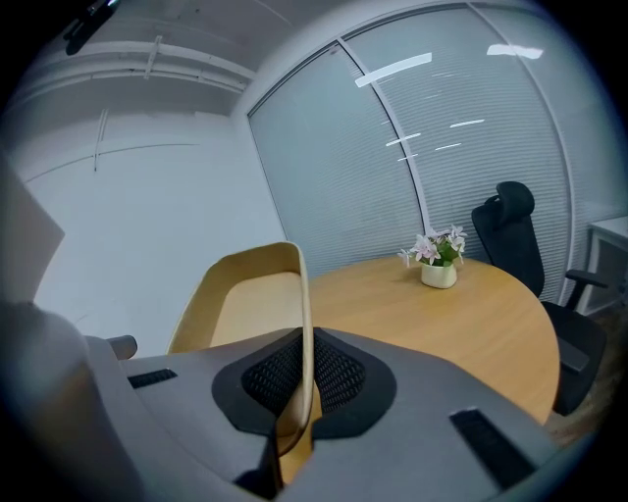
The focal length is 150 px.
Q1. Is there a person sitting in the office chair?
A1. No, the chair is empty.

Q2. What depth would a depth sensor at the camera report for the point at x=339, y=178, in metres?
A2. 0.885

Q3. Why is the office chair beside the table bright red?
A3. It isn't red; the chair is black.

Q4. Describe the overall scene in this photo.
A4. A wide-angle view shows an office-like room with a rounded wooden table, a potted plant and an office chair. A gripper in the foreground holds a tan, open container. Behind the table are glass panels with blinds, and a plain white wall is on the left.

Q5. Compare the depth of the point at x=289, y=233 and the point at x=443, y=325; which is closer to the camera?
A5. point at x=443, y=325

Q6. I need the actual distance from the point at x=289, y=233 to the point at x=443, y=325, not the on-screen one. (in metres)
A6. 1.149

Q7. Where along the depth axis is the flowers at x=439, y=263, counting from the camera, in metres?
A7. 0.380

